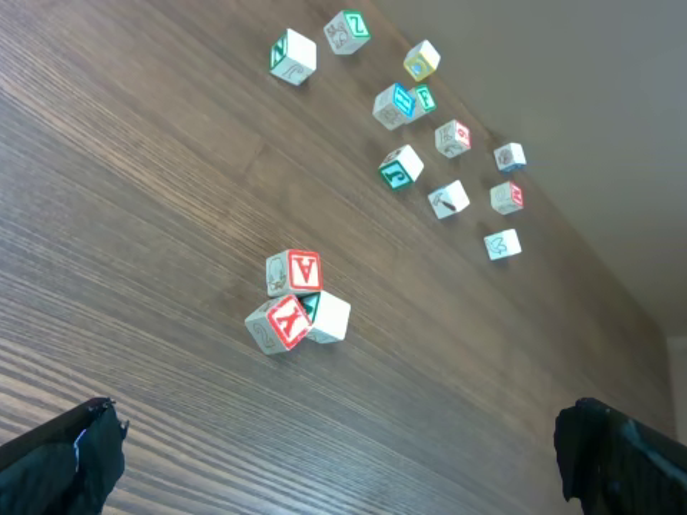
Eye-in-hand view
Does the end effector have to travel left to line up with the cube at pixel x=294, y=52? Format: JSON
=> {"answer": true}
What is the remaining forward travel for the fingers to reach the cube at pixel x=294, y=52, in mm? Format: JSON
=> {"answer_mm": 358}
